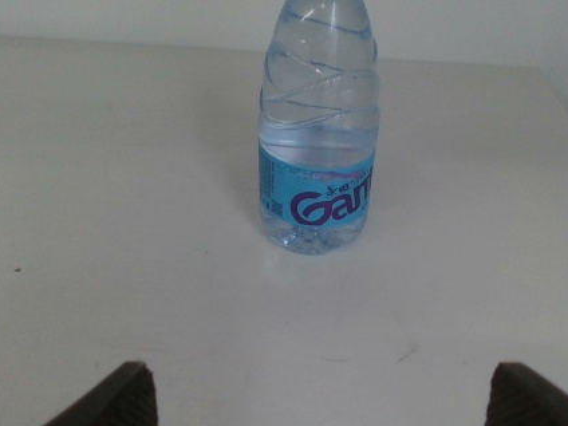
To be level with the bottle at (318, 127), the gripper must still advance 20.5cm.
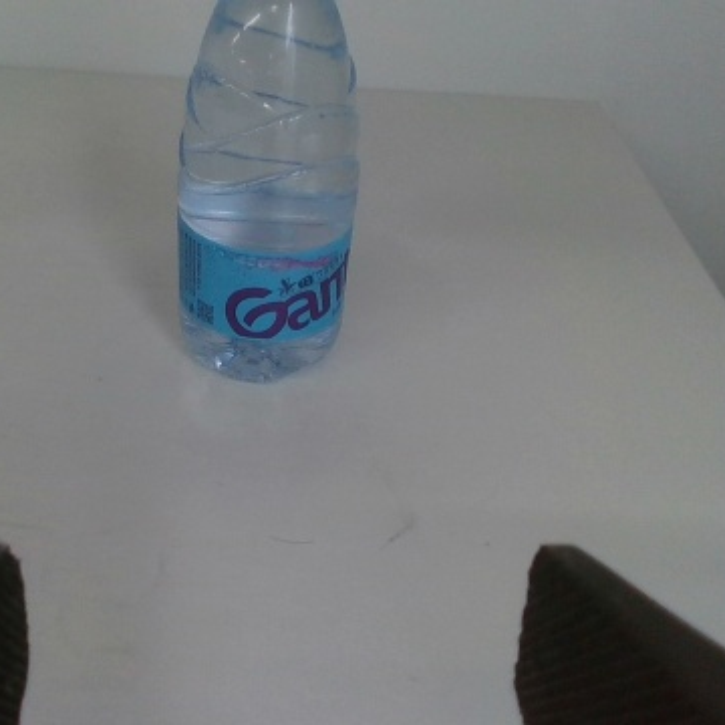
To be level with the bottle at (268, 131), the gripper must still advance 20.2cm.
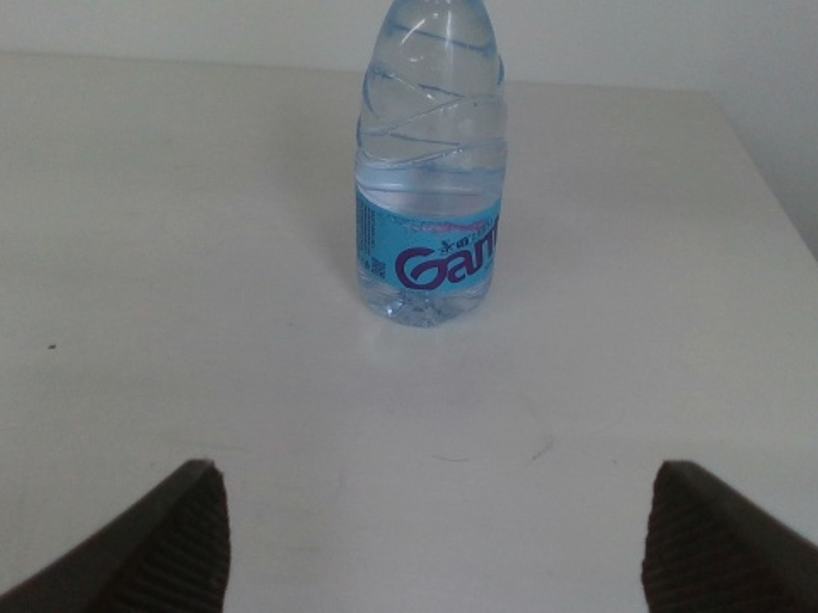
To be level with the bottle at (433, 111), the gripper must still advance 20.4cm.
